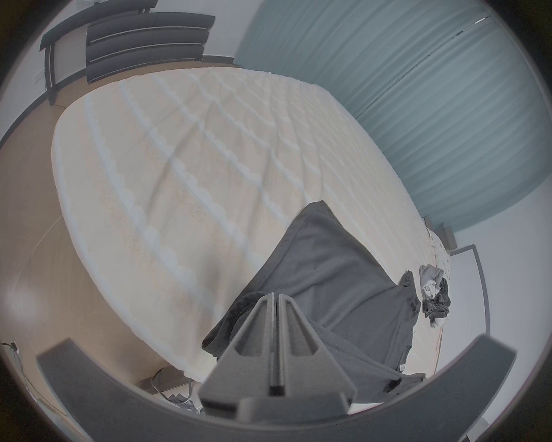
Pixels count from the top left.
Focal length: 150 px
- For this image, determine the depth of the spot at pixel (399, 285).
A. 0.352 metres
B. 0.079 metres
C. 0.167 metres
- A
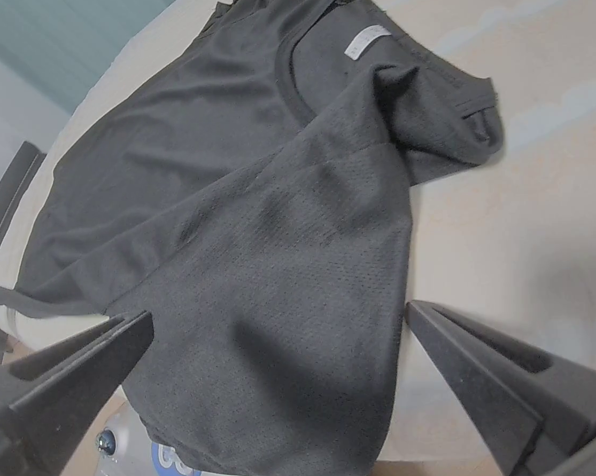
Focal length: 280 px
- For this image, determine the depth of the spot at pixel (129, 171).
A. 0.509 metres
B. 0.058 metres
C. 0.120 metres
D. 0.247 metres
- D
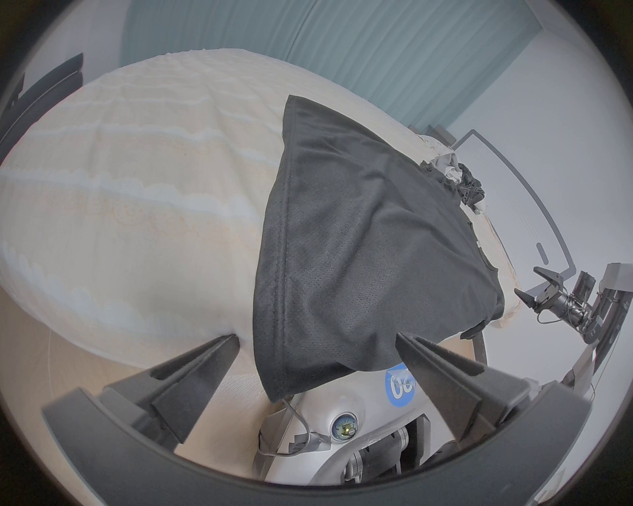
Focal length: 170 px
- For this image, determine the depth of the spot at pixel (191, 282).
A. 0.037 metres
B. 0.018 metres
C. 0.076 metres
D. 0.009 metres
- C
